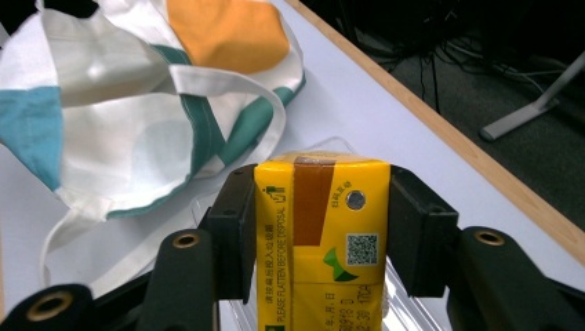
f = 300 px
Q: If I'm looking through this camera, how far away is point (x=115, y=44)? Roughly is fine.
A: 0.38 metres
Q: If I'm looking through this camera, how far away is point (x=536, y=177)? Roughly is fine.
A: 1.23 metres
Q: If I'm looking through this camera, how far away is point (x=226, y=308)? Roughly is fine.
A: 0.27 metres
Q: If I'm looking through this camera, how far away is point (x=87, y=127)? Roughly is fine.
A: 0.29 metres
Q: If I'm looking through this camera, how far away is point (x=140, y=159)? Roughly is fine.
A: 0.31 metres
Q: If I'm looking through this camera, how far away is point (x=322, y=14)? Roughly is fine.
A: 1.59 metres
